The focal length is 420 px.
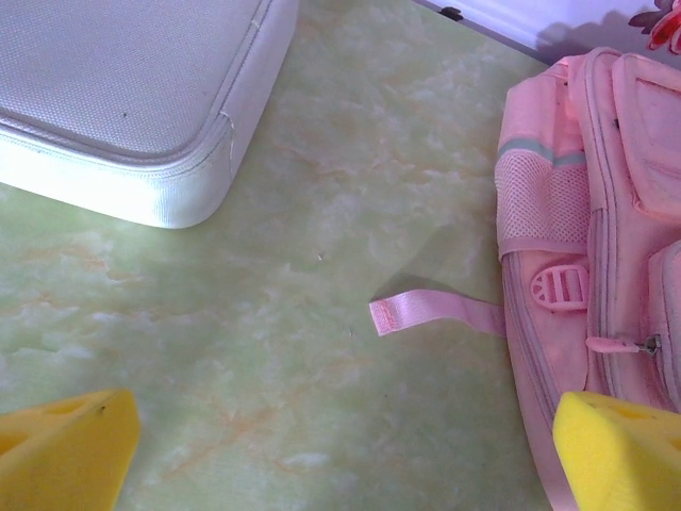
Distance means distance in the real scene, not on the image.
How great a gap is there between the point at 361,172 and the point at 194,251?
0.147 m

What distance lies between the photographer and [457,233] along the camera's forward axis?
0.356 m

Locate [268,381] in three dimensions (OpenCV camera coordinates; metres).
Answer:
(-0.048, 0.085, 0.282)

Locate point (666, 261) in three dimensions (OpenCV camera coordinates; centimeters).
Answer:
(21.6, 0.4, 27.4)

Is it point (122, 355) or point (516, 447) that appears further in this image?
point (516, 447)

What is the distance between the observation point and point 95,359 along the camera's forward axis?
258 millimetres

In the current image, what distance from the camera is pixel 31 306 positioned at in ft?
0.843

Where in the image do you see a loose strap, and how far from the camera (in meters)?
[436,313], 0.309 meters

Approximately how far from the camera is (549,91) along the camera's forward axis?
14.27 inches

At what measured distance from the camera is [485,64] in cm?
42.4

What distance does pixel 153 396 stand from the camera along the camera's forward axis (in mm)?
261

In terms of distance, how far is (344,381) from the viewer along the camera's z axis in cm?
29.5

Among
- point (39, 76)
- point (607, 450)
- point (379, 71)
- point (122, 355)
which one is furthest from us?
point (379, 71)

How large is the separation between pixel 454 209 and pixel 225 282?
0.202 m

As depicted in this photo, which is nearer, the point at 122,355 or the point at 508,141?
the point at 122,355

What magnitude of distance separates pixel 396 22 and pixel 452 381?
1.105 feet

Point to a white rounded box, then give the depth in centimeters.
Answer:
[129,95], 21.5 centimeters

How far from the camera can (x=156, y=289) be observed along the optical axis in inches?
11.00

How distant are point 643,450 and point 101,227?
0.997 feet
